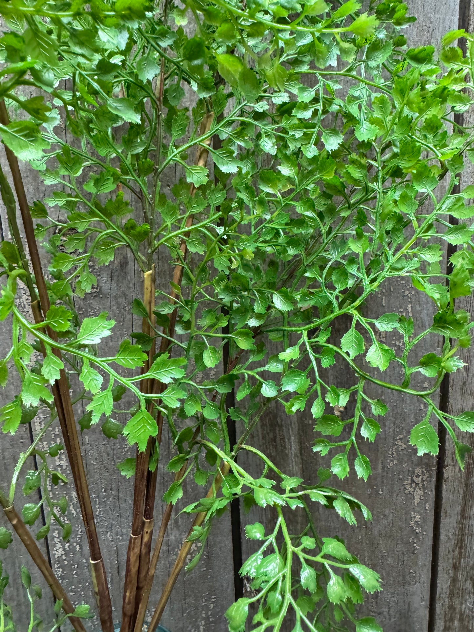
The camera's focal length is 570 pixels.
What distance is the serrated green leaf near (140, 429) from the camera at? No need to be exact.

~0.49 metres

